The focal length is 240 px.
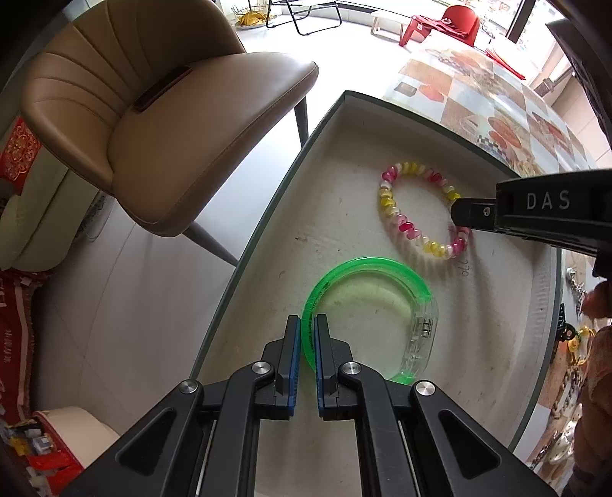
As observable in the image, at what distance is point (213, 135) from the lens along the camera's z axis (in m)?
0.325

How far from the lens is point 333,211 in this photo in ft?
0.481

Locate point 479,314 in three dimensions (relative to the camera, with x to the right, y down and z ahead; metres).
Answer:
(0.117, 0.036, 0.127)

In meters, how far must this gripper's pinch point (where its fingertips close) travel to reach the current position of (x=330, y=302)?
0.017

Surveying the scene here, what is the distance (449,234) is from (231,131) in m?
0.348

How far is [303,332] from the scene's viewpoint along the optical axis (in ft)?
0.407

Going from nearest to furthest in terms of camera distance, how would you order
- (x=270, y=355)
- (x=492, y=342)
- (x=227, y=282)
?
1. (x=270, y=355)
2. (x=492, y=342)
3. (x=227, y=282)

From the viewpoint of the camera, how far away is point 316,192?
0.491 ft

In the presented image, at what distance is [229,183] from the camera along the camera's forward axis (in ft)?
2.609

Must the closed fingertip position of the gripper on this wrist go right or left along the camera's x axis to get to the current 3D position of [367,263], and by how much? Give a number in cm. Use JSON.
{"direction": "right", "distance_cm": 3.3}

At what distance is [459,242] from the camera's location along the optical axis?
0.131m

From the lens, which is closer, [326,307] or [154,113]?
[326,307]

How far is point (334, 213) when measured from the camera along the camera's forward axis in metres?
0.146

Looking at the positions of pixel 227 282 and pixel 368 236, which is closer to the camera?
pixel 368 236

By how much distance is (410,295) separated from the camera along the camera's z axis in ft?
0.430

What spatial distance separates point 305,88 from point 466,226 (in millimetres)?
436

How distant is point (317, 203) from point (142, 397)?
1003 mm

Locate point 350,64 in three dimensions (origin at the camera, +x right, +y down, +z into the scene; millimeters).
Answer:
(238, -1131, 992)

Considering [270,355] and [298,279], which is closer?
[270,355]

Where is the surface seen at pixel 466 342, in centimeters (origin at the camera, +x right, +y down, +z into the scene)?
(10.4, 5.3, 12.4)

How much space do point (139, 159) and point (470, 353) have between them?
0.533 meters

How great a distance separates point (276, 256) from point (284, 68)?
461 mm

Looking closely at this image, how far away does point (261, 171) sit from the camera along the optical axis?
31.70 inches

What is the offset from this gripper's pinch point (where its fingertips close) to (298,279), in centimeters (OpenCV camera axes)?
(-0.6, -2.4, 0.7)

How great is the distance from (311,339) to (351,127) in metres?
0.150

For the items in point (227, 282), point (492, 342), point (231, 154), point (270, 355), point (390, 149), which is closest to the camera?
point (270, 355)

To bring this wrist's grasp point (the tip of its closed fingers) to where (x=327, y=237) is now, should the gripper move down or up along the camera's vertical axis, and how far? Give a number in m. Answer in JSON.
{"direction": "up", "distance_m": 0.049}
